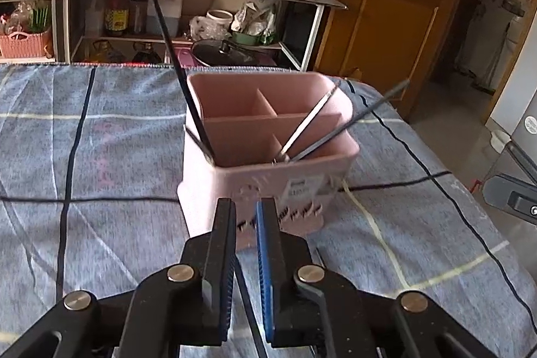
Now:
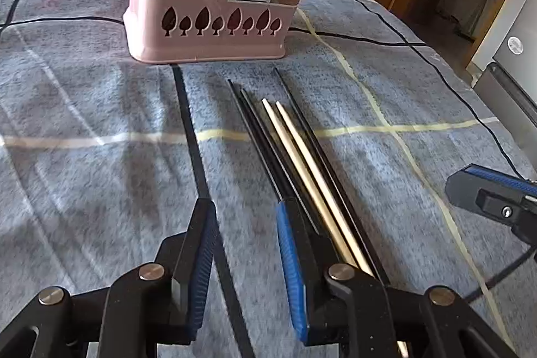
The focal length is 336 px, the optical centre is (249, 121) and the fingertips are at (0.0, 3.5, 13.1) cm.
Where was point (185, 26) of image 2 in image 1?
[241, 224]
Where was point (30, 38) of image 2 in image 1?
[96, 225]
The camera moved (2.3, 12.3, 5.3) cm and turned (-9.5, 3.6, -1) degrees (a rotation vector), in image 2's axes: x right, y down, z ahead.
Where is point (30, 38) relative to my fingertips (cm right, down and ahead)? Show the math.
Same point in image 1: (96, 225)
Lens distortion: too large to triangulate
Depth by eye ≈ 24.3 cm
Right of the camera ≈ -19.3 cm
Down from the camera ≈ -7.3 cm
From the fingertips = (right, down, depth) − fingertips = (-19.3, -7.3, 24.3) − (0.0, 3.5, 13.1) = (-19.3, -10.8, 11.2) cm
Between the fingers? no
